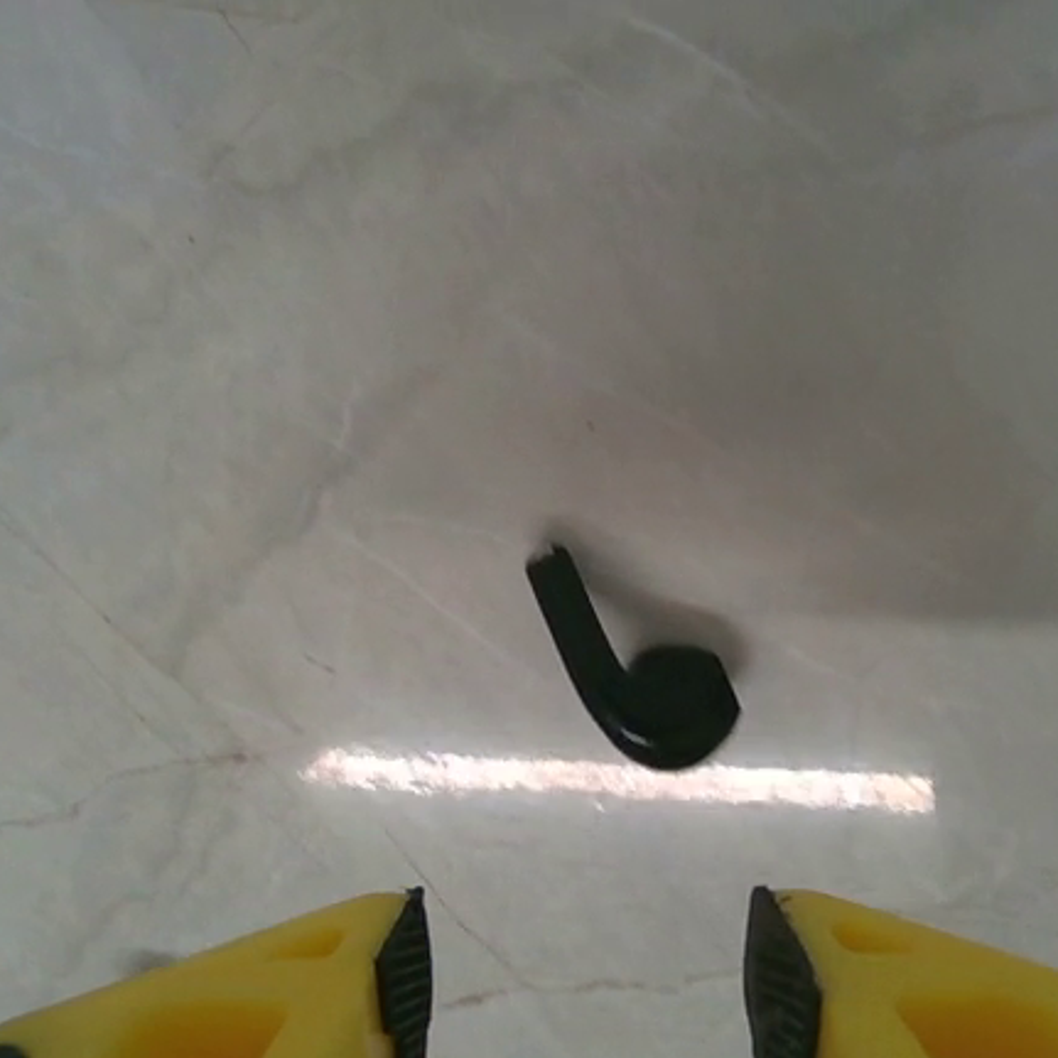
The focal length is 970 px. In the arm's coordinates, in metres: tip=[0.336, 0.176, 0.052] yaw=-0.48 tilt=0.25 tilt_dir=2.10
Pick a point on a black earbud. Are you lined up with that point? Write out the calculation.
Black earbud: pixel (666, 708)
Going straight down, the gripper lands at: (637, 774)
Offset right in the picture ≈ 0.003 m
Offset up in the picture ≈ 0.009 m
Picture right, in the arm's axes = (cos(yaw), sin(yaw)) = (cos(-0.48), sin(-0.48)) = (0.887, -0.462)
Picture up, in the arm's axes = (-sin(yaw), cos(yaw)) = (0.462, 0.887)
Move = offset right × picture right + offset up × picture up = 0.003 × (0.887, -0.462) + 0.009 × (0.462, 0.887) = (0.007, 0.007) m
Goal = tip + move = (0.336, 0.176) + (0.007, 0.007) = (0.343, 0.183) m
Length of the move = √(0.007² + 0.007²) = 0.010 m
Lined up (within 0.02 m)? 0.010 < 0.02, so yes
